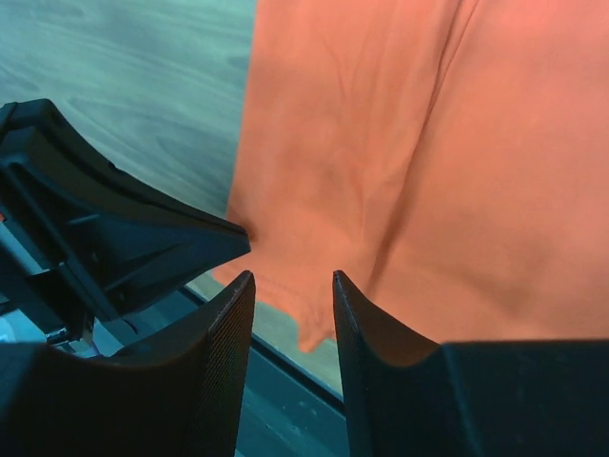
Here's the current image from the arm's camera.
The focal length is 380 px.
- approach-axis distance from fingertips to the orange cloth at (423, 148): 2.2 in
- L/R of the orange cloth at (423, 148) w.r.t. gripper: Right
